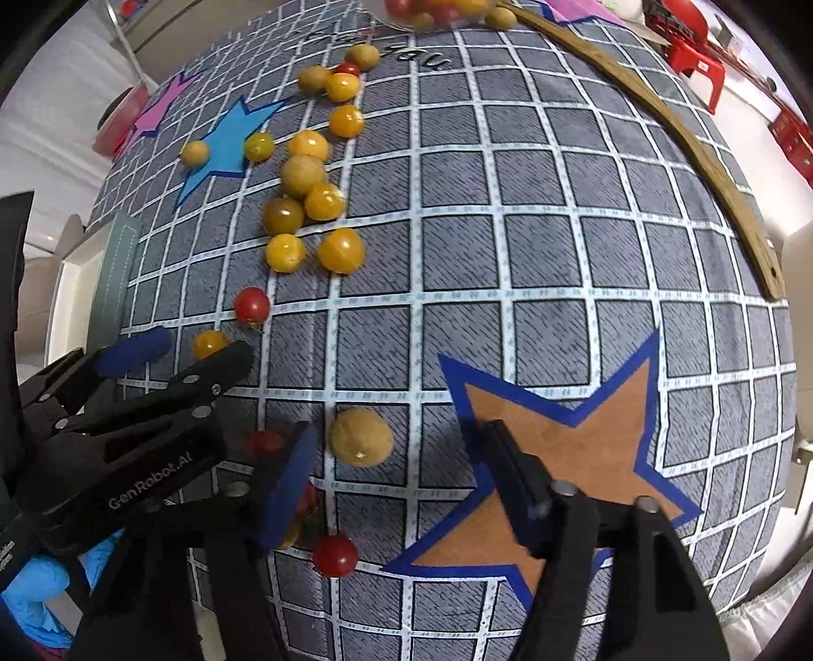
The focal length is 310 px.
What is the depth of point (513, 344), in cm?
12.5
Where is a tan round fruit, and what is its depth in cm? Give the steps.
Position in the image: (361, 437)
Endpoints: (328, 437), (393, 437)
Apparent size = 393 - 328 = 65 px
Real size: about 2.6 cm
Distance = focal length * real size / apparent size = 310 * 2.6 / 65 = 12.4 cm
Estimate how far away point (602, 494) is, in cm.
10.6
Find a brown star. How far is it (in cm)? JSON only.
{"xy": [574, 457], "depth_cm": 11.2}
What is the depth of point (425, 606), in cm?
11.2
